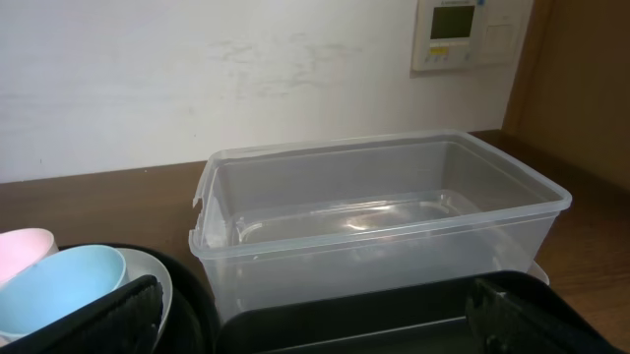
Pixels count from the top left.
Say which of the pink cup at pixel (27, 245) and the small pale blue cup at pixel (77, 275) is closer to the gripper's fingertips. Answer: the small pale blue cup
